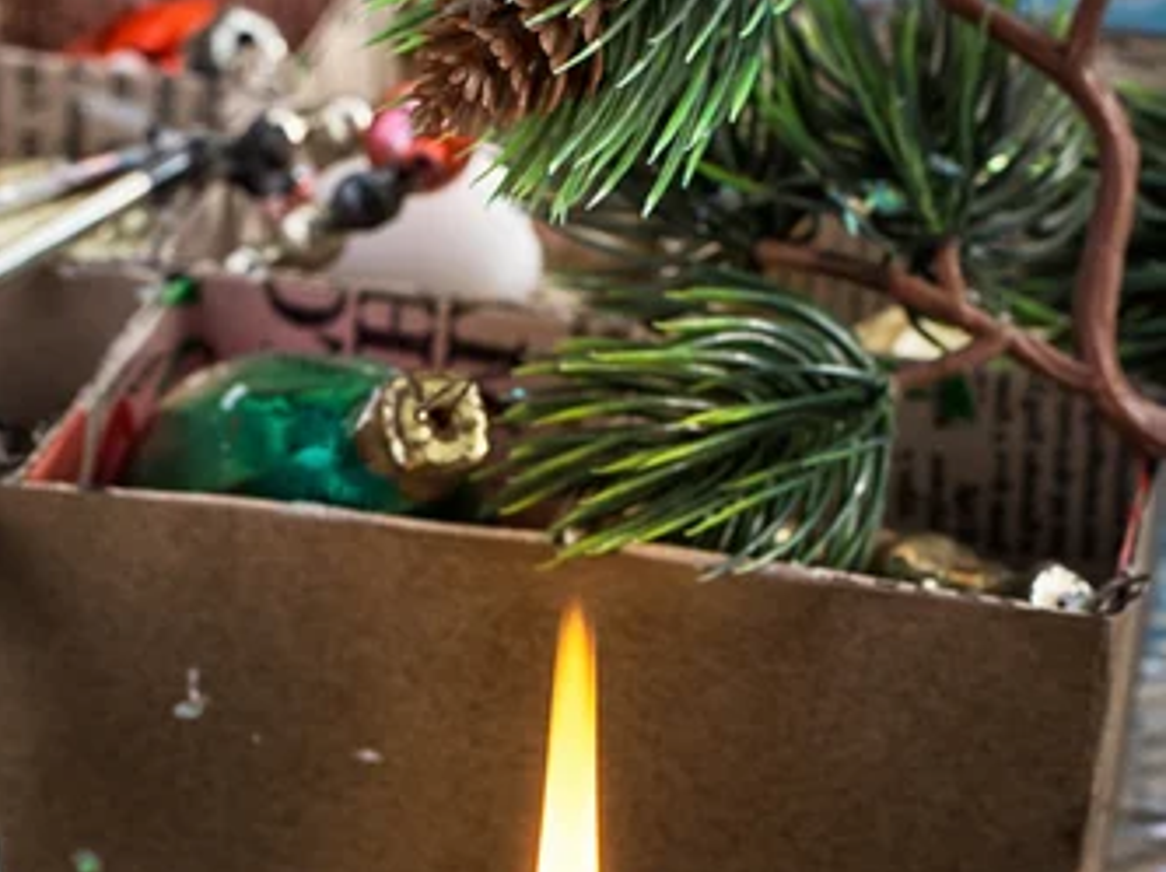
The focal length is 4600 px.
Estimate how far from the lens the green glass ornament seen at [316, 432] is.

0.502 m

